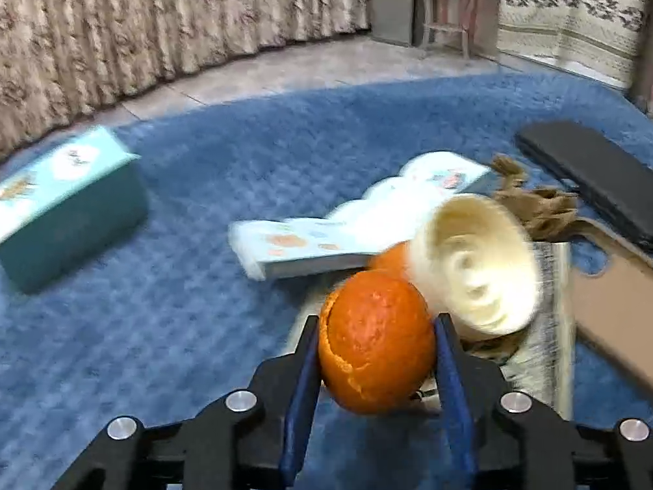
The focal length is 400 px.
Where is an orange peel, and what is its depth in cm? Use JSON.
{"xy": [375, 343], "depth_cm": 9.6}
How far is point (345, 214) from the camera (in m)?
0.228
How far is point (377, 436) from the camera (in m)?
0.132
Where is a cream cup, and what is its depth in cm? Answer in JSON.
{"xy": [478, 267], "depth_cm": 16.0}
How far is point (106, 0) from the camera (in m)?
1.436
